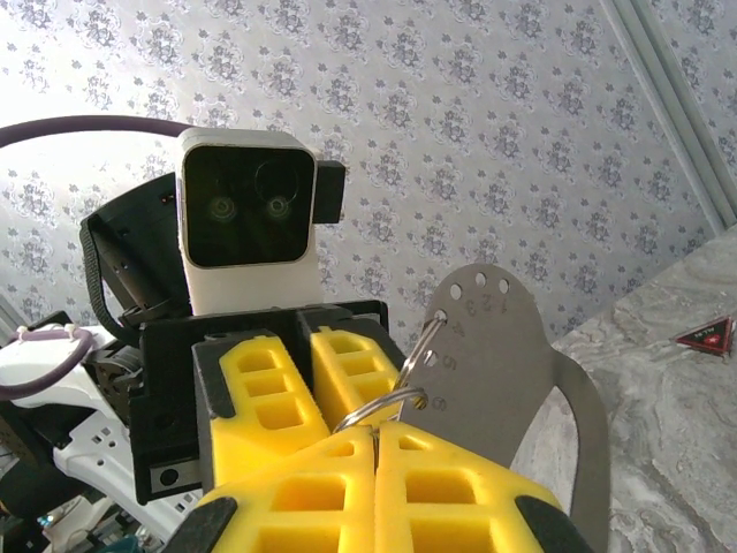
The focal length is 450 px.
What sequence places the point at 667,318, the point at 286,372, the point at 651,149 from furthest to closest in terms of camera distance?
the point at 651,149 > the point at 667,318 > the point at 286,372

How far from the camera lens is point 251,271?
0.164 metres

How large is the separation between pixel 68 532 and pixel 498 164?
4.301 feet

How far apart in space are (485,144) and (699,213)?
37.5 centimetres

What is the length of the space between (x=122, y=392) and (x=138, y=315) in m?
0.071

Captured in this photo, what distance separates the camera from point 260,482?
69 mm

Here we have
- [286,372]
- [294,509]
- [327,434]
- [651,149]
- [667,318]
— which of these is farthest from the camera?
[651,149]

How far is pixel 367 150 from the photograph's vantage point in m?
0.679

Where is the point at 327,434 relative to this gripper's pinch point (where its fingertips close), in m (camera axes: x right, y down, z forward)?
(-0.011, 0.001, 0.010)

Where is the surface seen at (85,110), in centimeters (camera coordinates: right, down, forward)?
(-41.2, -24.2, 64.6)

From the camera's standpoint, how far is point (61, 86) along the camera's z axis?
25.19 inches

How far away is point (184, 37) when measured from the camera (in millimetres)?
637

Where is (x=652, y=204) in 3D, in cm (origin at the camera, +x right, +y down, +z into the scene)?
(45.5, -11.7, 71.8)

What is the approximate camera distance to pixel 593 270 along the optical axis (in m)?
0.732

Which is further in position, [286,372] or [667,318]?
[667,318]

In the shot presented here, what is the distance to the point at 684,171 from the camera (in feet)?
2.323

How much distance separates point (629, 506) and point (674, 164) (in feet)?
1.817

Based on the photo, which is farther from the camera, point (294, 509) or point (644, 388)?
point (644, 388)

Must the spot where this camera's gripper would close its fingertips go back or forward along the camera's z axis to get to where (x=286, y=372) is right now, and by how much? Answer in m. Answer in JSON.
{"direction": "forward", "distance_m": 0.030}

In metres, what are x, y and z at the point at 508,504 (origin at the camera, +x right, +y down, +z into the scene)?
(0.019, 0.031, 0.061)

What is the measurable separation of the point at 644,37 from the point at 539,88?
0.522 feet

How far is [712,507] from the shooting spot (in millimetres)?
356

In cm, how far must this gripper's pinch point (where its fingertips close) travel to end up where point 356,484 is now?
2.6

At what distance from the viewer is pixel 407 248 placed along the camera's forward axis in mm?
708

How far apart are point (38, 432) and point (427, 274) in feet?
1.718

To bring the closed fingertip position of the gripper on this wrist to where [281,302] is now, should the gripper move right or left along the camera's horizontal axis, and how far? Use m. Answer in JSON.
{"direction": "left", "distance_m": 0.034}
